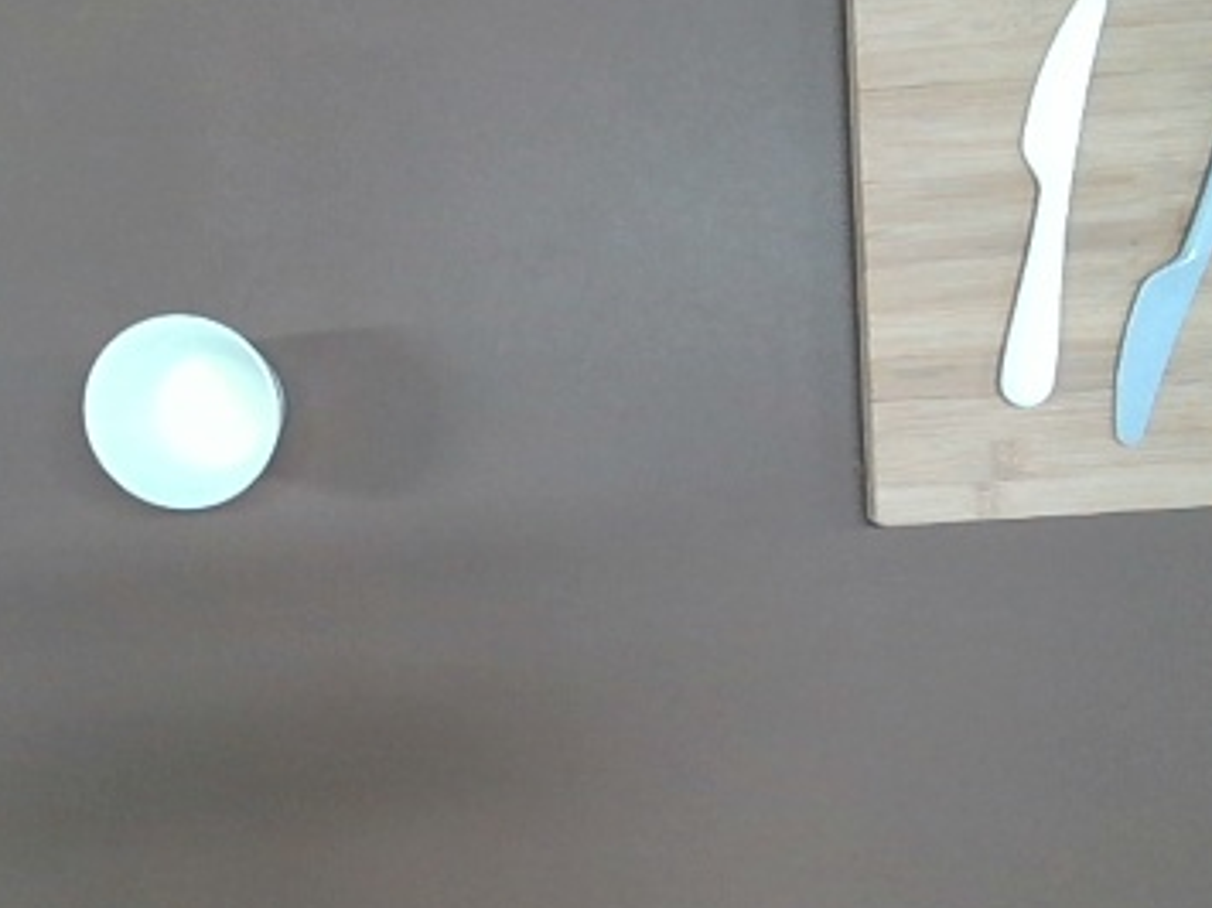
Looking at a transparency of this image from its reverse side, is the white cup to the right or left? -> right
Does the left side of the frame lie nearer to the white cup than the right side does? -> yes
